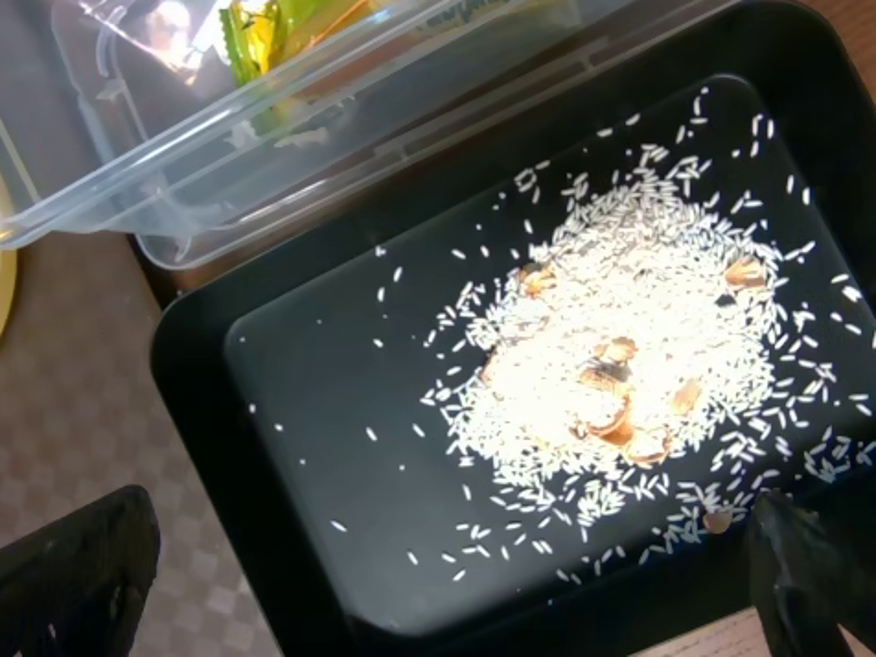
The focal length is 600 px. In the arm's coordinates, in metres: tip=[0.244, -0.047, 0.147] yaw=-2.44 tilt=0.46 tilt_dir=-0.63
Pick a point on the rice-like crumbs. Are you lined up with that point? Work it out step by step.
Rice-like crumbs: at (633, 354)
Going straight down, the gripper lands at: (489, 414)
Gap right in the image ~ 0.059 m
Gap up in the image ~ 0.026 m
Image right, in the arm's axes = (cos(yaw), sin(yaw)) = (cos(-2.44), sin(-2.44)) = (-0.764, -0.645)
Image up, in the arm's axes = (-sin(yaw), cos(yaw)) = (0.645, -0.764)
Move = gap right * image right + gap up * image up = 0.059 * (-0.764, -0.645) + 0.026 * (0.645, -0.764) = (-0.028, -0.058) m
Goal = tip + move = (0.244, -0.047) + (-0.028, -0.058) = (0.216, -0.105) m
Length of the move = sqrt((-0.028)**2 + (-0.058)**2) = 0.064 m
Lined up (within 0.02 m)? 0.064 >= 0.02, so no
